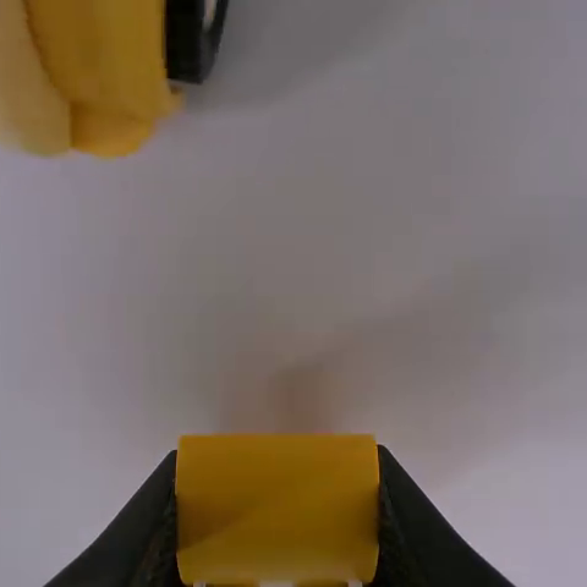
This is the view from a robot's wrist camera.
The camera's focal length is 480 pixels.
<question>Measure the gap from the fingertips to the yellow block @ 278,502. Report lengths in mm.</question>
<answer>The Euclidean distance from the gripper fingertips to the yellow block @ 278,502 is 23 mm.</answer>
